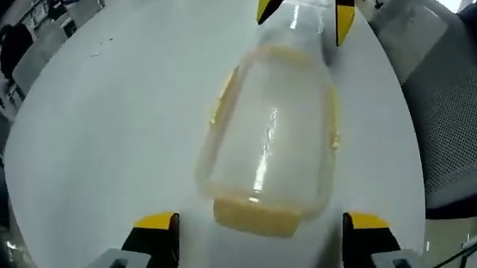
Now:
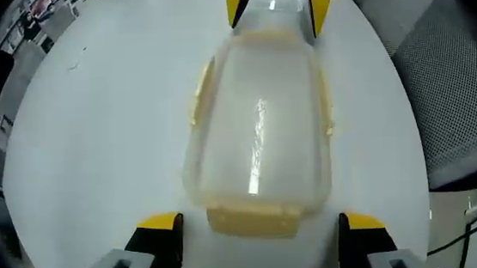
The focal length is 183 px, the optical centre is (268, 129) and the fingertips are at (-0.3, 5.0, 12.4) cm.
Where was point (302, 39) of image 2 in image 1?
[320, 59]
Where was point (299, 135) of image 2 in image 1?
[307, 144]
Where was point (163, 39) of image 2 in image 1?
[190, 42]
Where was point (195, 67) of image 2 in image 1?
[217, 72]
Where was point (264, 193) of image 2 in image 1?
[269, 192]
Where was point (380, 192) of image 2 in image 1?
[378, 203]
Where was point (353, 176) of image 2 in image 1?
[354, 186]
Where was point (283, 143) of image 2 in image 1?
[291, 149]
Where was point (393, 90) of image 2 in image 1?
[399, 114]
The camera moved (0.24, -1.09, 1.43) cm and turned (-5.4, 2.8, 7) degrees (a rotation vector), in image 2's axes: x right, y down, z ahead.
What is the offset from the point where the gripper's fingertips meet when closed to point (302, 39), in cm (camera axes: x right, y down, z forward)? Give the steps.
Match in image 1: (320, 59)
Lens distortion: too large to triangulate
Estimated depth ≈ 20.9 cm
Right of the camera ≈ 4.4 cm
Down from the camera ≈ -11.4 cm
From the fingertips = (right, down, depth) − fingertips = (4.4, -11.4, 20.9) − (-0.3, 5.0, 12.4) = (4.7, -16.4, 8.5) cm
Would the fingertips close on that exact spot? no
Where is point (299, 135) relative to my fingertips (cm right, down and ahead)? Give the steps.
Match in image 1: (307, 144)
Lens distortion: small
Corrected for the turn = (307, 144) rotated by (5.4, -2.8, -7) degrees = (298, 122)
Shift in y = 122 − 135 = -13 px
Pixels from centre = 122 − 129 = -7 px
Depth = (focal length × move down − pixels from centre × move ahead) / shift = (183 × (-1.09) − (-7) × 1.43) / (-13) = (-199.47 − (-10.01)) / (-13) = -189.46 / (-13) = 14.6 cm
Right of the camera = (x − centre x) × depth / focal length = (299 − 268) × 14.6 / 183 = 2.5 cm
Down from the camera = (y − centre y) × depth / focal length = (135 − 129) × 14.6 / 183 = 0.5 cm
From the fingertips = (right, down, depth) − fingertips = (2.5, 0.5, 14.6) − (-0.3, 5.0, 12.4) = (2.8, -4.5, 2.2) cm
Would the fingertips close on that exact spot? no
